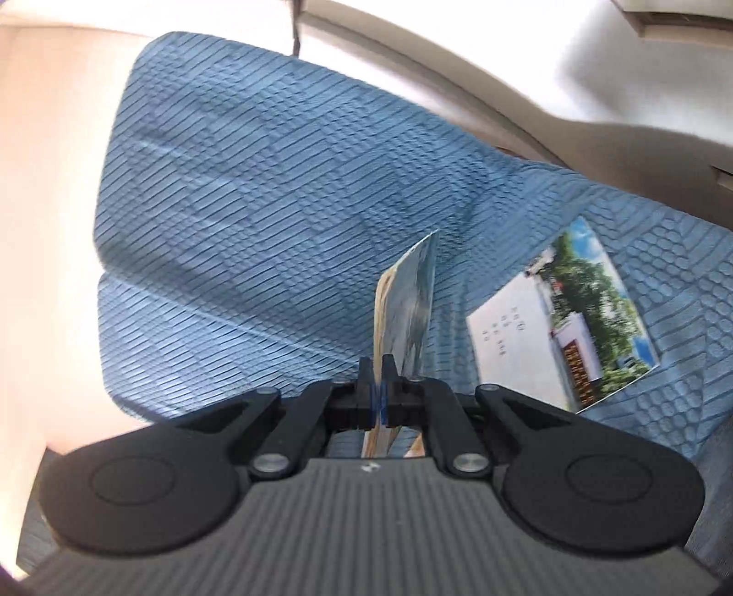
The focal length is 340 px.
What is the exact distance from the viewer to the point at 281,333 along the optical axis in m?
0.483

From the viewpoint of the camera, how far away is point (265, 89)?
31.1 centimetres

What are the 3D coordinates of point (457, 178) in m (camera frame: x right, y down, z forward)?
(0.102, -0.133, 0.387)

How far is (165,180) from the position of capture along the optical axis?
350 millimetres

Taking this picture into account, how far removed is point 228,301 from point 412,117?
1.117 feet

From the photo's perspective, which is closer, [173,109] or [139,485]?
[139,485]

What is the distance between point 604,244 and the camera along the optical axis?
0.232m

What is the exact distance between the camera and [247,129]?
1.077ft

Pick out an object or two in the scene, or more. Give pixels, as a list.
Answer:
- thin picture booklet (412,312)

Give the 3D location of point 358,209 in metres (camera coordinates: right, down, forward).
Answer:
(-0.016, -0.093, 0.389)

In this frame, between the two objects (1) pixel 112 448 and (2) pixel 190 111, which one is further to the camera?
(2) pixel 190 111

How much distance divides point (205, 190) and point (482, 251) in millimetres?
340

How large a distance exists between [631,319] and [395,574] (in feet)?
0.802

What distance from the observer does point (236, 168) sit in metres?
0.348

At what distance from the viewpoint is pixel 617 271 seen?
0.704 feet

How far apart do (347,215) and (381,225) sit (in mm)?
43

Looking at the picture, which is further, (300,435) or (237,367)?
(237,367)

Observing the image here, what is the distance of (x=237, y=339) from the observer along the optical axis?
46.9 centimetres
